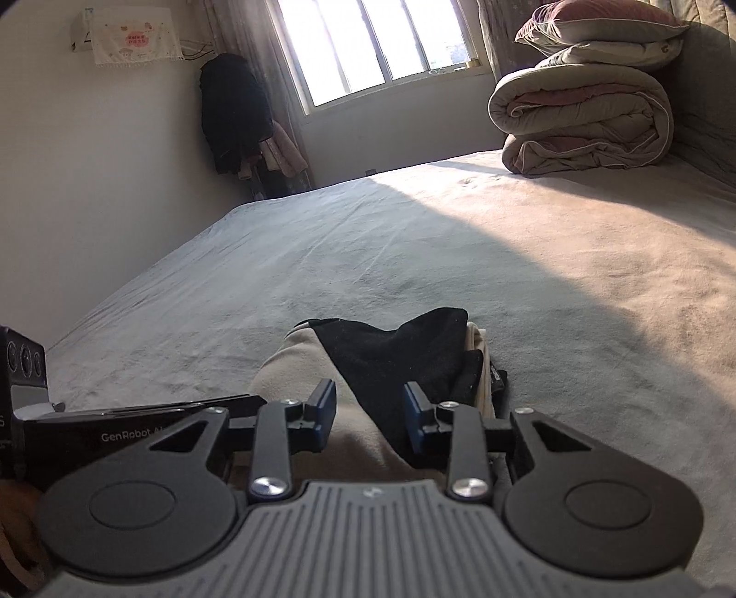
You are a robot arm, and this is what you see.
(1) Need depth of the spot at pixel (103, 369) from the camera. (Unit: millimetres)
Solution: ~509 mm
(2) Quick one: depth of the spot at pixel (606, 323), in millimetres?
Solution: ~255 mm
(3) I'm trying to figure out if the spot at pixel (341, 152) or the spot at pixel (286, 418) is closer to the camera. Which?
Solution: The spot at pixel (286, 418)
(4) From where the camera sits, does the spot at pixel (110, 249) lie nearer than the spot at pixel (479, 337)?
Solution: Nope
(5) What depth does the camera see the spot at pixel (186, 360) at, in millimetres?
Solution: ~440 mm
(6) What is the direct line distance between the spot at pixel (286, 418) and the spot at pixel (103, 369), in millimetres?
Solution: ~656 mm
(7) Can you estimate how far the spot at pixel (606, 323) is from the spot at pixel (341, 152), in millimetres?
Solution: ~2523 mm
